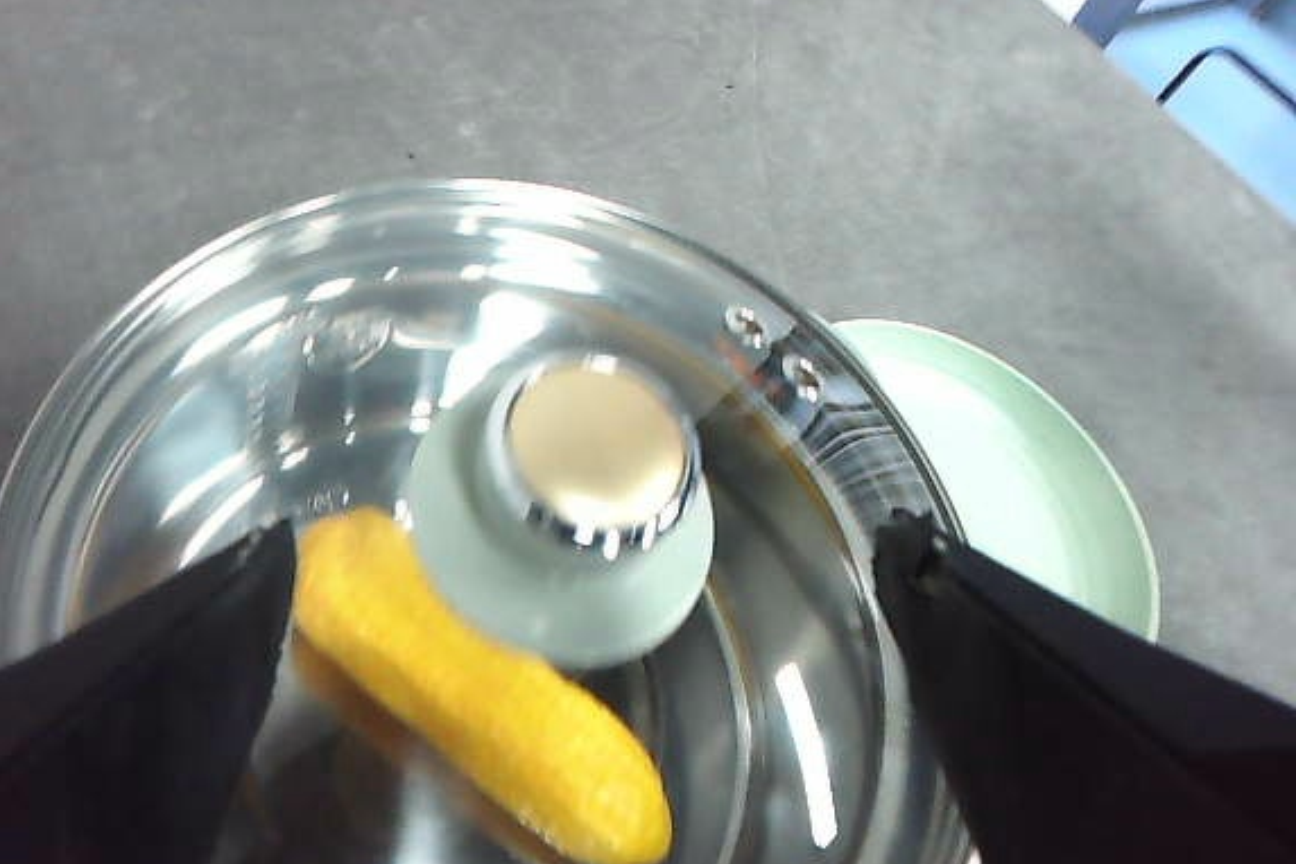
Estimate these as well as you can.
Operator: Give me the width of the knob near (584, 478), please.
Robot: About 45mm across.
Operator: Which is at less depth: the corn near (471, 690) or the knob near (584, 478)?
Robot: The closer one is the knob.
